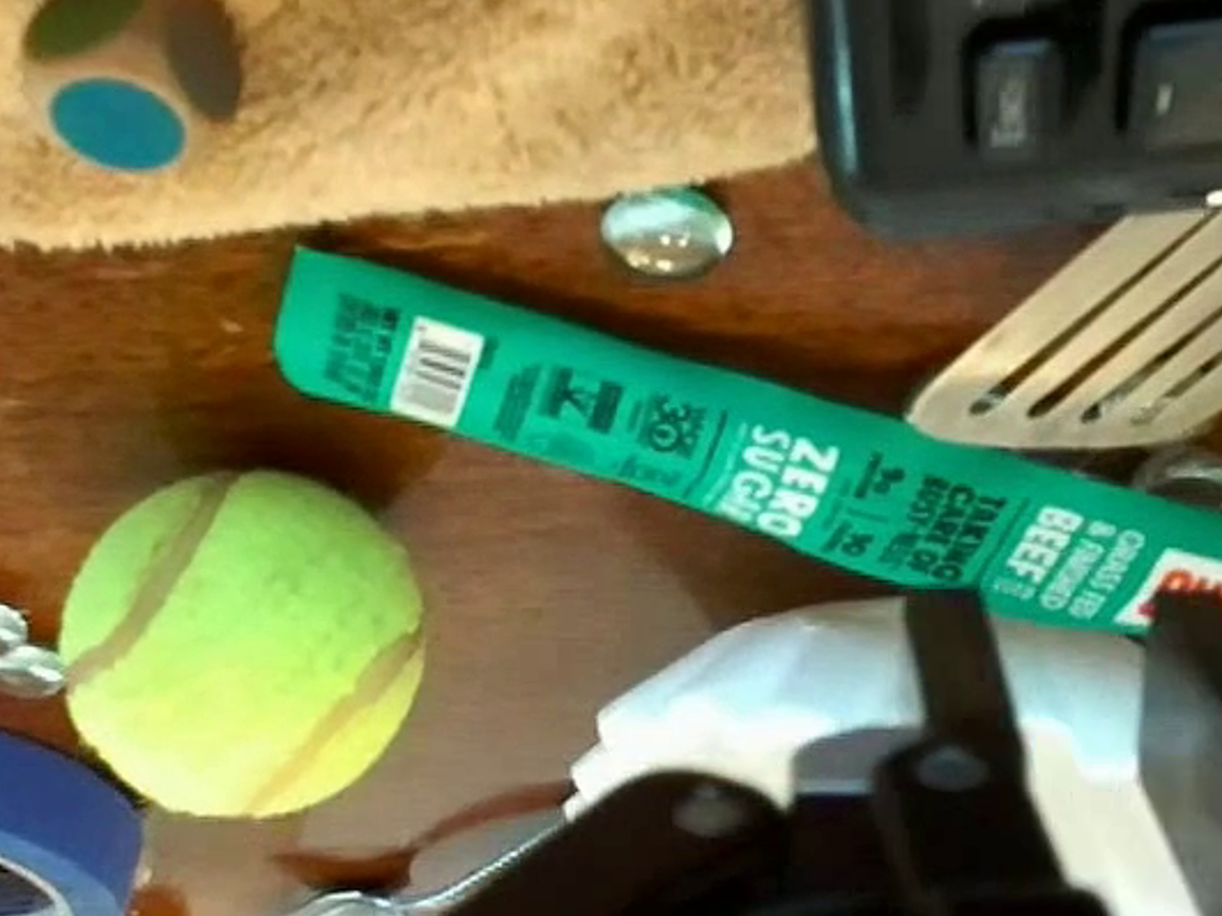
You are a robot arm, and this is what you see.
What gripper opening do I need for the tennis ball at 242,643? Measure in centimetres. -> 6.3 cm or so.
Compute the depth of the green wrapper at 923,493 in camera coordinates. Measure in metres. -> Looks like 0.288 m.
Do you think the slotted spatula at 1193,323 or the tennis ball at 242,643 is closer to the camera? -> The slotted spatula is in front.
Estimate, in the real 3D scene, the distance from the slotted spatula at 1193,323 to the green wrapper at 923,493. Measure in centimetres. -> Best guess: 6.2 cm.
